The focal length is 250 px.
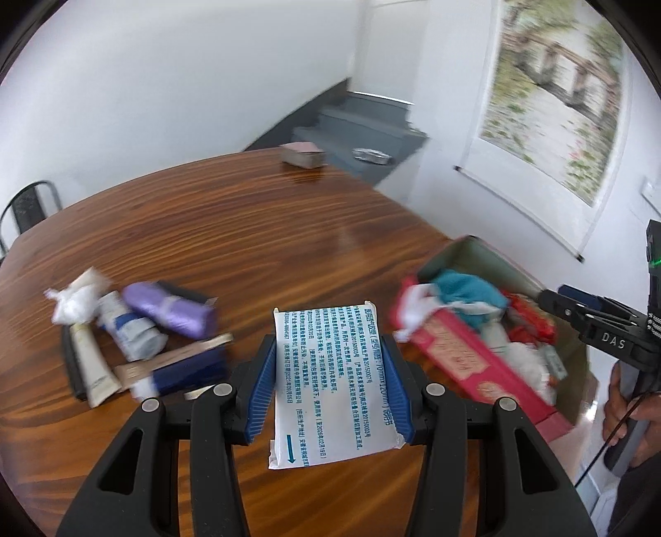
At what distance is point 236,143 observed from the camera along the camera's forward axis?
159.4 cm

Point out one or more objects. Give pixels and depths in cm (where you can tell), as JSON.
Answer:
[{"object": "purple roll", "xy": [172, 310], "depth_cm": 20.6}, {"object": "small pink block", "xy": [303, 155], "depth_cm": 55.8}, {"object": "wooden table", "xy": [248, 231], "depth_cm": 35.9}, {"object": "cream tube", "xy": [93, 372]}, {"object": "flat white packet", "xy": [333, 382], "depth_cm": 10.0}]

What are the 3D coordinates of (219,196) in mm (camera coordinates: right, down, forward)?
(-206, -154, 440)

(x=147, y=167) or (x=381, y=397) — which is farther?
(x=147, y=167)

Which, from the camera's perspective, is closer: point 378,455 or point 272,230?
point 378,455

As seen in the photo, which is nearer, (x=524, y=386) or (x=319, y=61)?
(x=524, y=386)

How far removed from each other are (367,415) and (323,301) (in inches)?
7.51

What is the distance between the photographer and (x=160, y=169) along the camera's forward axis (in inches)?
55.15

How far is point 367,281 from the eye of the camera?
1.013 ft

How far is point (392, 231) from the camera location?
1.329 feet

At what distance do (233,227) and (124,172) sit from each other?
1.66 meters

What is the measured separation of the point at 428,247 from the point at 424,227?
0.218 feet

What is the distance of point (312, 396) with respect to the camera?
0.10 meters

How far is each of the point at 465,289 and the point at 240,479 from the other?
0.26 meters

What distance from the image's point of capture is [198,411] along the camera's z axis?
6.0cm

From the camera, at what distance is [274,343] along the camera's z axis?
10.6 centimetres

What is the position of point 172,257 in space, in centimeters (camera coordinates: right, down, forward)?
(-21.0, -2.5, 30.1)

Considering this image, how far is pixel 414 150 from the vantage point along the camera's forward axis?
4.166 feet
